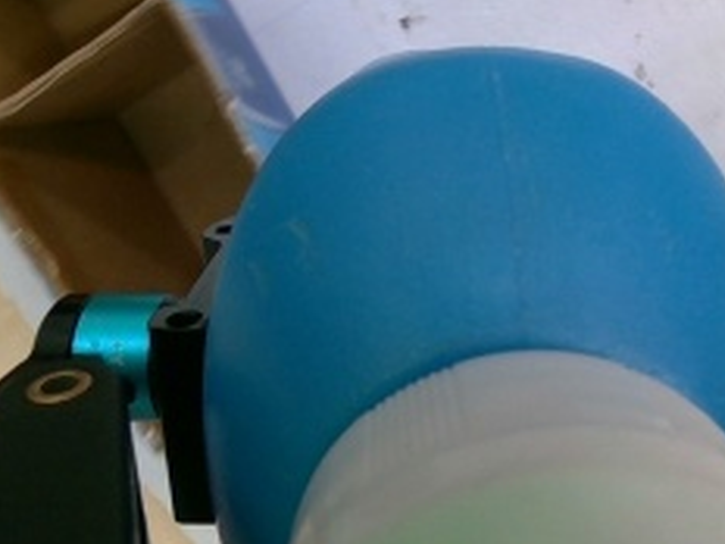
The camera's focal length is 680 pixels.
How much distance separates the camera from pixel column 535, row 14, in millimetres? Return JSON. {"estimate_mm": 392}
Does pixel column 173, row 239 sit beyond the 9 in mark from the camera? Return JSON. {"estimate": true}
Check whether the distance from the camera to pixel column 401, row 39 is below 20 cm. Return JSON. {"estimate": false}
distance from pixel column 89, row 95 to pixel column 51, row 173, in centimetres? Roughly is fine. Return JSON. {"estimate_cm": 4}
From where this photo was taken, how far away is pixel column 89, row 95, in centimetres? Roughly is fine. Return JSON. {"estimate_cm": 31}
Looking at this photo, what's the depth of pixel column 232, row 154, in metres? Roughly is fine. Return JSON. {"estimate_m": 0.41}
